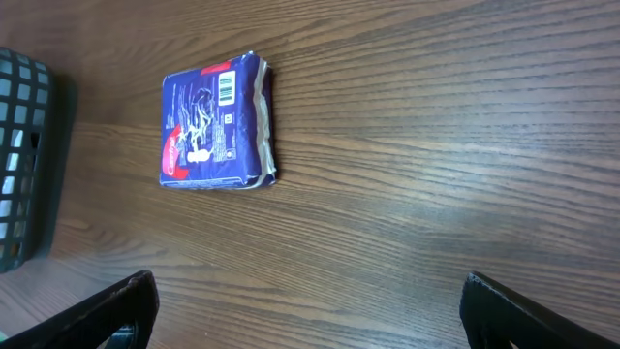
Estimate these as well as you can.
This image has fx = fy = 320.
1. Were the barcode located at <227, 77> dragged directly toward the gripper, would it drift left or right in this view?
right
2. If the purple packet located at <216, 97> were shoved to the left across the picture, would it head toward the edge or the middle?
the edge
